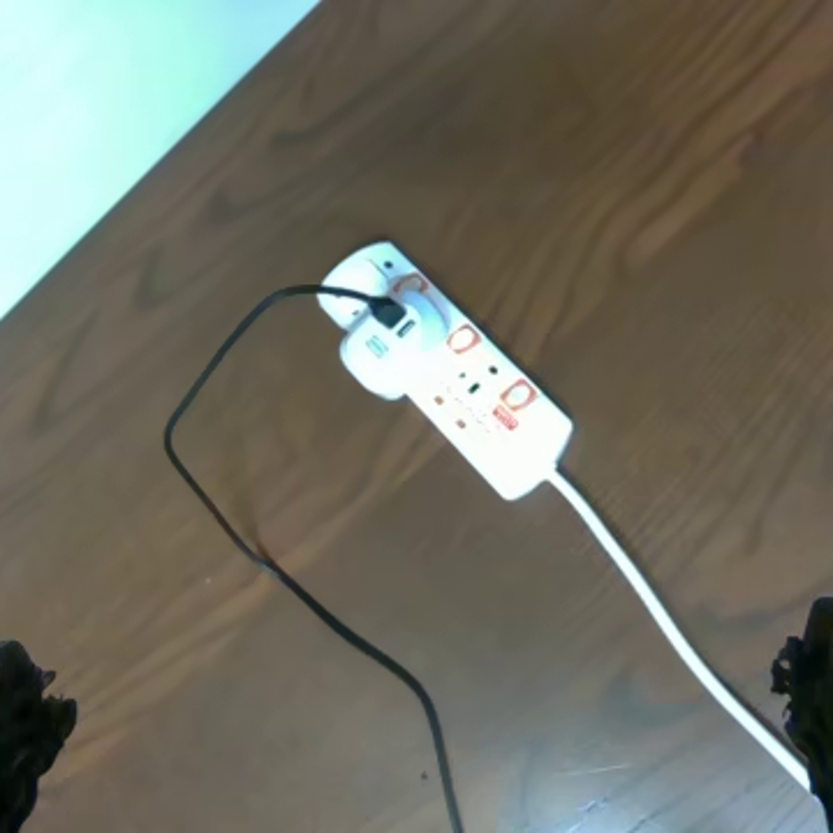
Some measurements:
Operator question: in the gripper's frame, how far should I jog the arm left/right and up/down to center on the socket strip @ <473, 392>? right by 5 centimeters / down by 12 centimeters
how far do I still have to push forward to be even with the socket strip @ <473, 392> 38 centimeters
